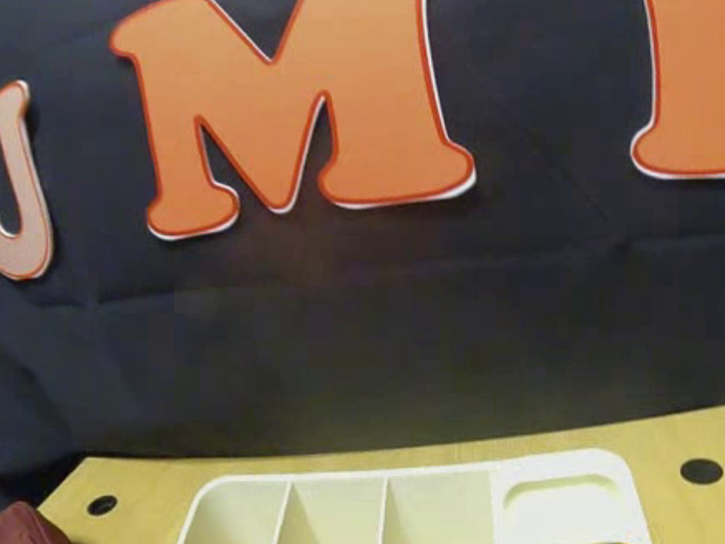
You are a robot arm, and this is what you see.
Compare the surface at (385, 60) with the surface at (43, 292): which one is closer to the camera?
The surface at (385, 60).

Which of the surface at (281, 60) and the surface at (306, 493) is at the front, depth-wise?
The surface at (306, 493).

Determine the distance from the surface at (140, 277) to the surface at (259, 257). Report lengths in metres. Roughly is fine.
About 0.17 m.

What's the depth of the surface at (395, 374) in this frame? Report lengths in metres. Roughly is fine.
About 0.62 m.

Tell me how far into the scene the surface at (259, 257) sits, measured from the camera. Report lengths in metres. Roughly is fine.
About 0.57 m.

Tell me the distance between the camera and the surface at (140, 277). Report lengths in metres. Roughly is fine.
About 0.62 m.

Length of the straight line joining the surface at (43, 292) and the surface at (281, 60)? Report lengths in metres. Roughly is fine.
About 0.49 m.

